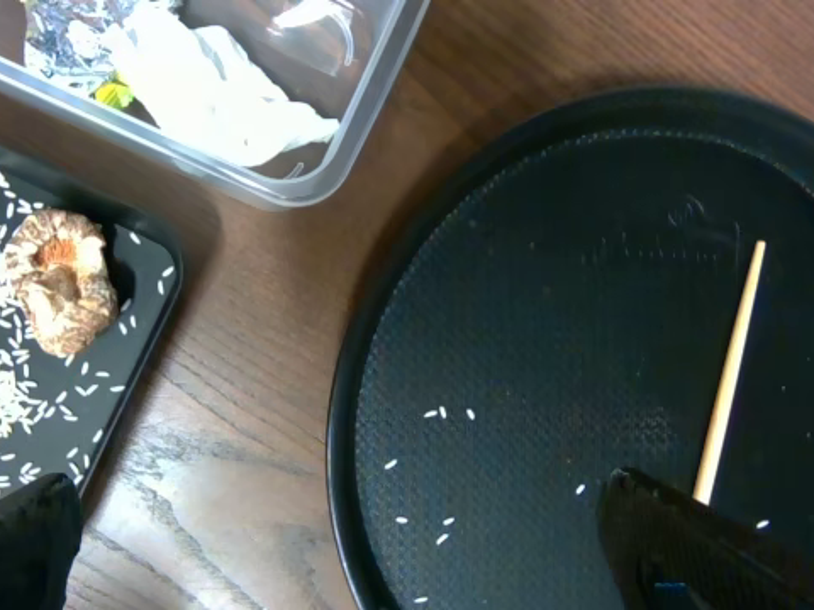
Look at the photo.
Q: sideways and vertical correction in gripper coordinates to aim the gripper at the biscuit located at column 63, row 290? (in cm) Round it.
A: left by 12 centimeters, then down by 3 centimeters
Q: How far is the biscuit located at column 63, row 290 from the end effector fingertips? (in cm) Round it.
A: around 19 centimeters
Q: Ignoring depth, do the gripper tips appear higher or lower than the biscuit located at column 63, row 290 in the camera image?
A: lower
